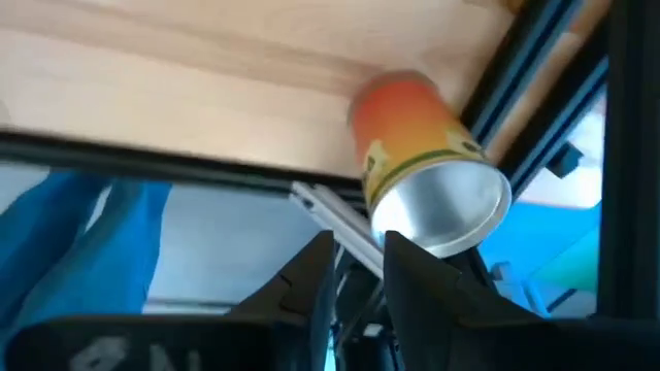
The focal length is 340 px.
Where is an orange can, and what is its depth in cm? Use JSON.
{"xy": [428, 169], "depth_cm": 15.7}
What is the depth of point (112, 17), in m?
0.178
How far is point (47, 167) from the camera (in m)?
0.237
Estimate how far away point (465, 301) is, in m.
0.060
